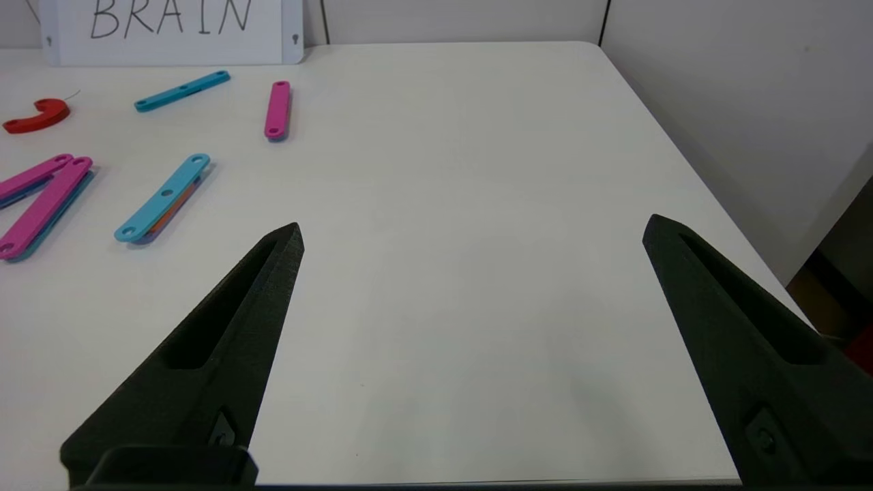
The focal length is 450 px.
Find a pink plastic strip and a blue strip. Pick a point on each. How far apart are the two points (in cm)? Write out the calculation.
Pink plastic strip: pixel (37, 215), depth ≈ 34.4 cm
Blue strip: pixel (219, 77), depth ≈ 56.2 cm
Gap in the image plane ≈ 19.7 cm
Depth gap = 56.2 - 34.4 = 21.8 cm
Straight-line distance = √(gap in the image plane² + depth gap²) = √(19.7² + 21.8²) = 29.4 cm
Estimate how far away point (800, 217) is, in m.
0.401
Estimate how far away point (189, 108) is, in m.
0.505
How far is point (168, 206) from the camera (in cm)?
35.5
